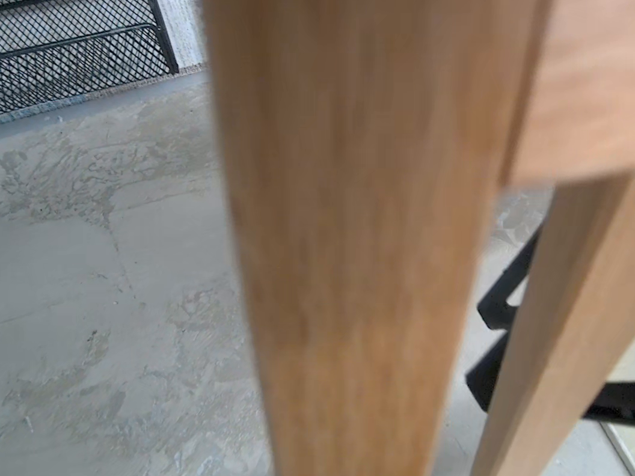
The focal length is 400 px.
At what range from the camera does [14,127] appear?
0.429m

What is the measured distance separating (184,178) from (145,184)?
0.035m

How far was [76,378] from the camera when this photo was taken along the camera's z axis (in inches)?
11.92

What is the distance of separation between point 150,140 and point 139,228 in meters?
0.096

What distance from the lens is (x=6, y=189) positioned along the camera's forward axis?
391 mm

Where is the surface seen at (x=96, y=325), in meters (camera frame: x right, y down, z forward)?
(-0.164, 0.062, 0.321)

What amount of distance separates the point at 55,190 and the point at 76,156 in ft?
0.126

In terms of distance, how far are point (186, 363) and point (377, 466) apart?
0.913ft

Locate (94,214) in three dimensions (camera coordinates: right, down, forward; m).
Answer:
(-0.190, -0.019, 0.373)

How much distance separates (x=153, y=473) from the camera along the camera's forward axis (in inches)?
10.58

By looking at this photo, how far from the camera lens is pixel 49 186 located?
39.0 centimetres

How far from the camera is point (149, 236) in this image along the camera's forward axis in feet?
1.172

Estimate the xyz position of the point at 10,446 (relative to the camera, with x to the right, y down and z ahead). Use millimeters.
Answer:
(-200, 130, 283)

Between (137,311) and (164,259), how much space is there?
4.4cm

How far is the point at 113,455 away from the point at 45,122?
31.6cm

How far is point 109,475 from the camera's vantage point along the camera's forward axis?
10.65 inches

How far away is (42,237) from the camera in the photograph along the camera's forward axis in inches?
14.30

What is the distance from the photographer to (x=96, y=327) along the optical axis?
0.321 metres
